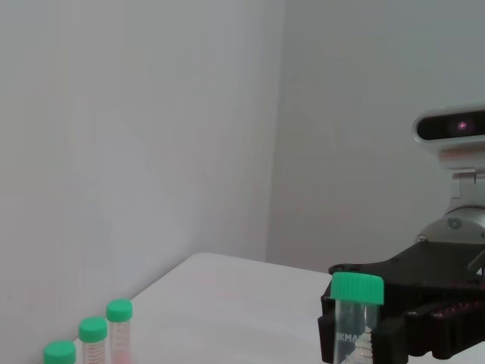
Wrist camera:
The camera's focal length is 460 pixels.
From this photo, how wide is the green cap located at 120,309, in centimetres? Number only. Answer: 2.2
Determine the distance from the green cap located at 120,309 to the test tube located at 93,327. (Unit: centimetres) Number only. Answer: 3.2
